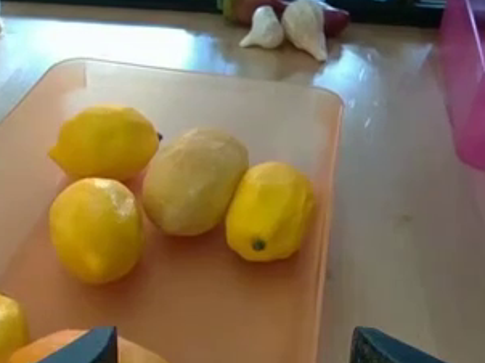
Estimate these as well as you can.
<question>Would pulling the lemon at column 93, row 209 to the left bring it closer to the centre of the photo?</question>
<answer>no</answer>
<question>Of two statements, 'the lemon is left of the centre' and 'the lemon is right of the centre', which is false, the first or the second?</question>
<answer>the second</answer>
